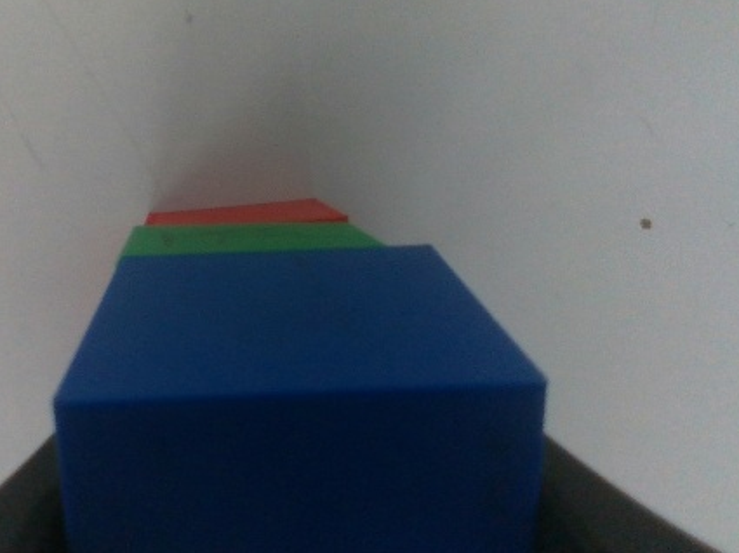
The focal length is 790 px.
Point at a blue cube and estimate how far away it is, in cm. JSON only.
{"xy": [301, 399], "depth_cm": 8.6}
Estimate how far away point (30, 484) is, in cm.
9.3
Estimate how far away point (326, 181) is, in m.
0.228
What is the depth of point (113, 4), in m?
0.214
